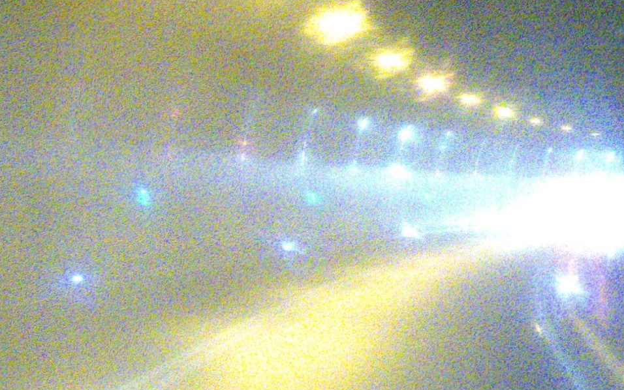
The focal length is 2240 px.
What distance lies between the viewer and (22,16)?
35.0 meters

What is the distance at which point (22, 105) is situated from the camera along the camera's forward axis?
36.6m

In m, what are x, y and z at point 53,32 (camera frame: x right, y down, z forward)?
(-4.26, -2.66, 37.18)

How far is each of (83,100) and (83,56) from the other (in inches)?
45.1

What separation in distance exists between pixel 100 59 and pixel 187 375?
918 inches

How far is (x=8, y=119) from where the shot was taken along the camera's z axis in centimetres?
3565

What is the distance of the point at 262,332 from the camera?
80.3ft

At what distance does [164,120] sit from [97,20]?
9316mm

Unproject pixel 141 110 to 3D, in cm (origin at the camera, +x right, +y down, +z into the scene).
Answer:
(-352, -173, 4632)

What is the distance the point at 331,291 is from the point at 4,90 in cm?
599

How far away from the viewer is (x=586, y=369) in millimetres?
20393

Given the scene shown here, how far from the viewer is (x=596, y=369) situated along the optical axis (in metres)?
19.9

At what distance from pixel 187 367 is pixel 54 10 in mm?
17911

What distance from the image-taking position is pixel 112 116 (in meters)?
43.7

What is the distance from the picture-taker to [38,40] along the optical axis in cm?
3672

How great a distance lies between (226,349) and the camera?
22.1 m

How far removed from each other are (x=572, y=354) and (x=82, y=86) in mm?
19743

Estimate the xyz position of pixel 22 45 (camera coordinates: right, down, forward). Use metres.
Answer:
(-4.57, -2.34, 35.62)
